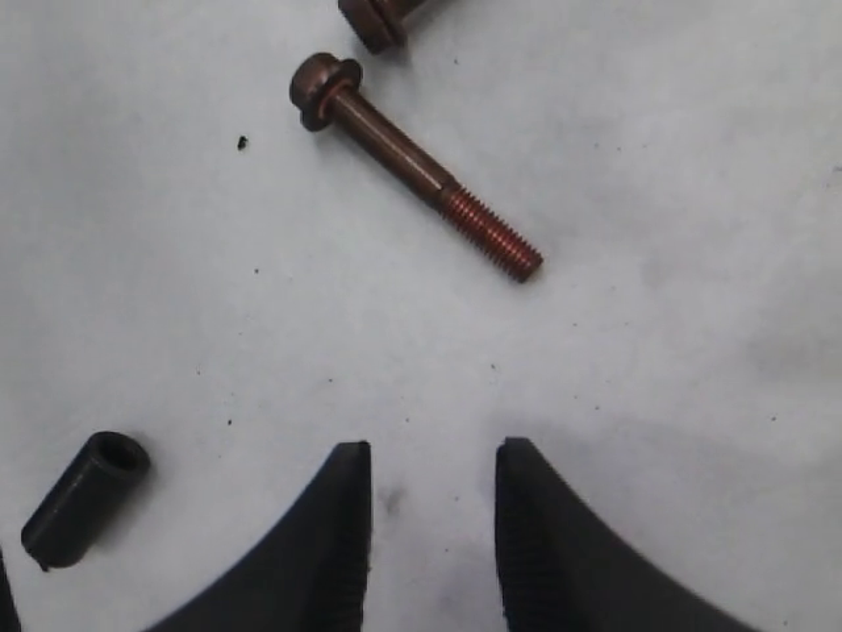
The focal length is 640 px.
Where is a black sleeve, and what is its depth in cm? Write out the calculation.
Pixel: (84, 499)
Edge pixels: (57, 480), (110, 521)
Size in the image = sqrt((110 - 57)^2 + (521 - 480)^2) = 67 px
True size ≈ 1.8 cm
Distance = focal length * true size / size in the image = 640 * 1.8 / 67 = 17.2 cm
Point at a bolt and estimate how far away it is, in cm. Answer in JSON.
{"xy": [415, 166], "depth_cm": 15.5}
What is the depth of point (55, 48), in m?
0.188
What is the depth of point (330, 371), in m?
0.172
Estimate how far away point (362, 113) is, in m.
0.156
